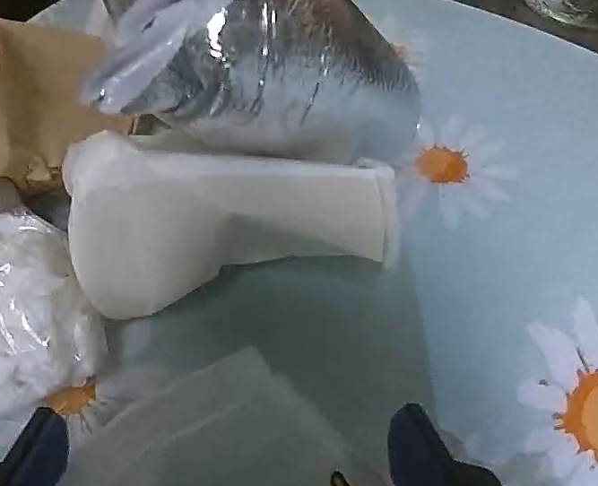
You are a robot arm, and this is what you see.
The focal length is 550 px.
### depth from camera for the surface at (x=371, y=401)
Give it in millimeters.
About 144 mm

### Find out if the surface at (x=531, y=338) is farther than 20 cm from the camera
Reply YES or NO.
NO

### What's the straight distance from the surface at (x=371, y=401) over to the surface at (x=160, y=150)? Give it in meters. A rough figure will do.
About 0.09 m

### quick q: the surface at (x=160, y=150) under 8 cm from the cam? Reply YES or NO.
NO

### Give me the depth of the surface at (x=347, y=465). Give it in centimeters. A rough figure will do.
About 13 cm

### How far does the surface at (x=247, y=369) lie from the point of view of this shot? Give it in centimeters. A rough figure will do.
About 15 cm

